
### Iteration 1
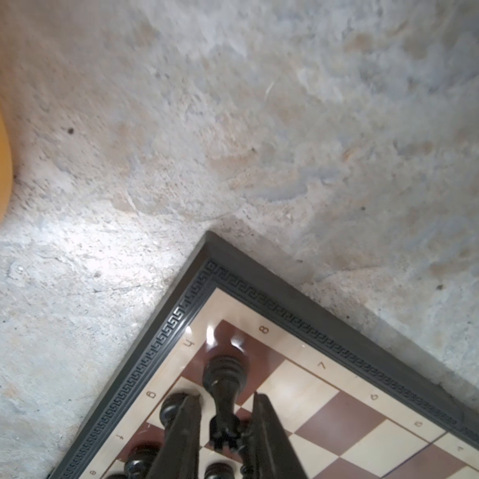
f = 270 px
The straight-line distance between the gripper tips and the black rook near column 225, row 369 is 0.6 in.

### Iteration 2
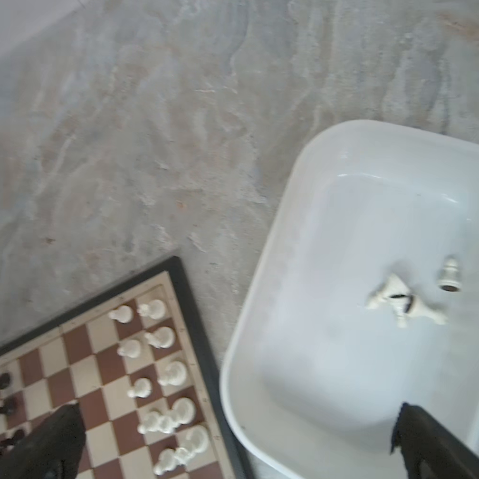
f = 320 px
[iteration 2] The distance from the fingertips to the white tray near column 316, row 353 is 8.2 in.
